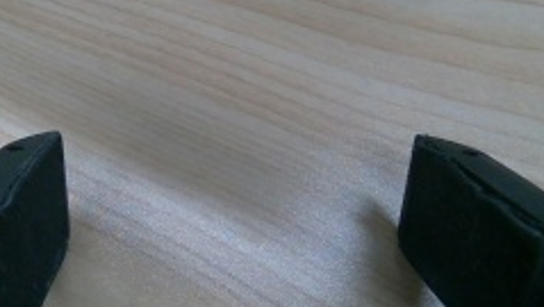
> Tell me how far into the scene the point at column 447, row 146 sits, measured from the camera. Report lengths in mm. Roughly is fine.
91 millimetres
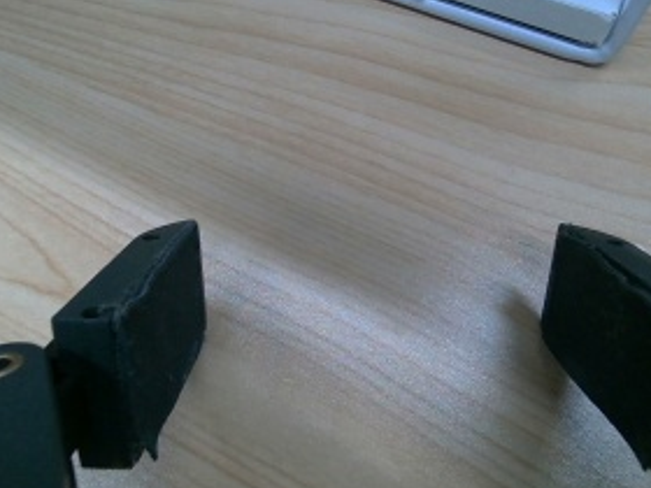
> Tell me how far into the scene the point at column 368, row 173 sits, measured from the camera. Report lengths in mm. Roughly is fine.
124 millimetres
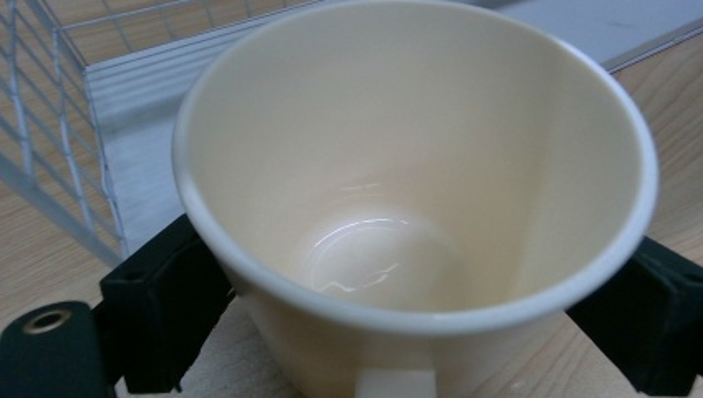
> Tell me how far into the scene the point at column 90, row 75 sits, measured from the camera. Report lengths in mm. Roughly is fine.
197 millimetres
